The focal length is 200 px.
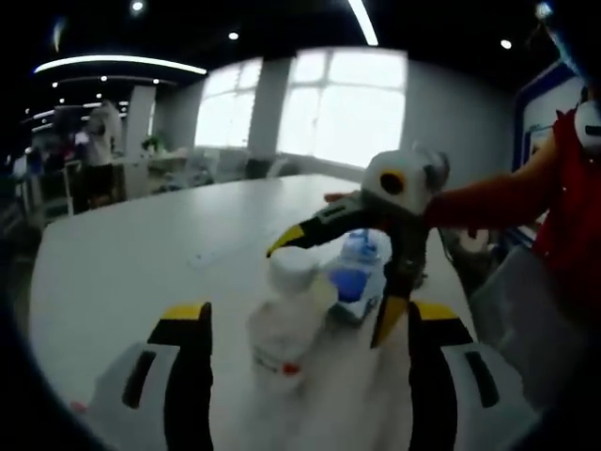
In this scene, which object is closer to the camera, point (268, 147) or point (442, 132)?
point (442, 132)

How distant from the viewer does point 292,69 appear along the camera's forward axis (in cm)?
247.8

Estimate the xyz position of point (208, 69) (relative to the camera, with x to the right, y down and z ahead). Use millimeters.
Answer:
(-2304, -3468, 3147)

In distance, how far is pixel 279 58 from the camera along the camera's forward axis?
2507mm

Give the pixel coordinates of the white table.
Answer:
(131, 273)

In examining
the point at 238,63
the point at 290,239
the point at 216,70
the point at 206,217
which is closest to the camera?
the point at 290,239

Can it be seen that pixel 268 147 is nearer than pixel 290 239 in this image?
No

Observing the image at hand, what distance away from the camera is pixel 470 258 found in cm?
134.6

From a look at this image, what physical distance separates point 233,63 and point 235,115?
4.164 ft

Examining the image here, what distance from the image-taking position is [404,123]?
6.676 feet

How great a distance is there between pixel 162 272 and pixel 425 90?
2.85 metres

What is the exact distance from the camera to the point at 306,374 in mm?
192

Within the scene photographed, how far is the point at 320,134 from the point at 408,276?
273.7cm

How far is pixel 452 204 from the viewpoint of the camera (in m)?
0.22

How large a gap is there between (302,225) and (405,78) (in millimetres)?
2757

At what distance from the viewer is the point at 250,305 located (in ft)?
0.95

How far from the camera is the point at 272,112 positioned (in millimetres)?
2818

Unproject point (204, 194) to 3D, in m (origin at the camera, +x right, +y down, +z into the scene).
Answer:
(-0.482, -0.117, 0.830)

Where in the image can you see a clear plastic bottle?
[283, 324]
